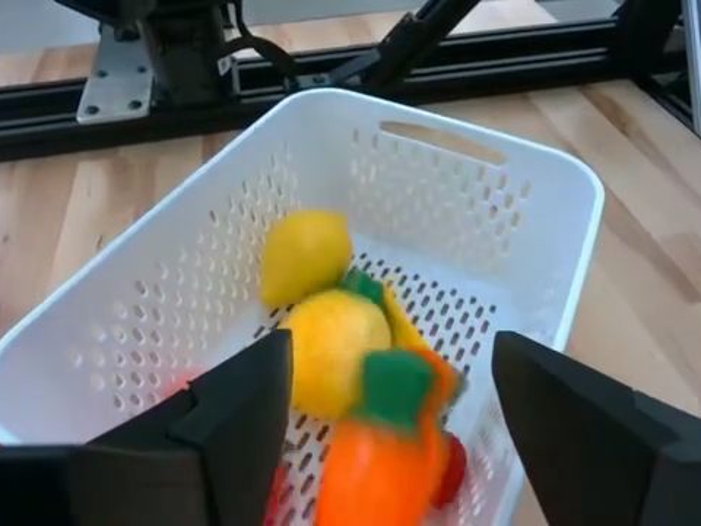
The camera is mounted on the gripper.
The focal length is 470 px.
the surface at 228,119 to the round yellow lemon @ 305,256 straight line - 7.1 inches
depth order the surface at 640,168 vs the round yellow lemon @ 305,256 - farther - the surface at 640,168
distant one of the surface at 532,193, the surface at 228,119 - the surface at 228,119
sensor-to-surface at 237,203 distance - 8.4 inches
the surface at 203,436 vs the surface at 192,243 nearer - the surface at 203,436
